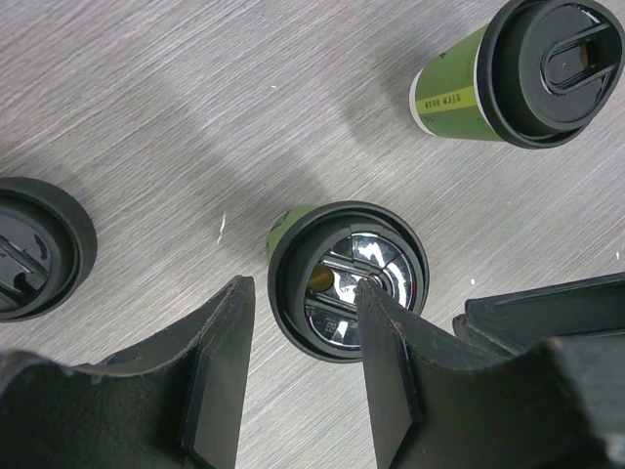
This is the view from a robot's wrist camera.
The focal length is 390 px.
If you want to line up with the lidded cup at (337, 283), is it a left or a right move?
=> right
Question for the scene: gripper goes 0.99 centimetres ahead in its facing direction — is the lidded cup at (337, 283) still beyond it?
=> Yes
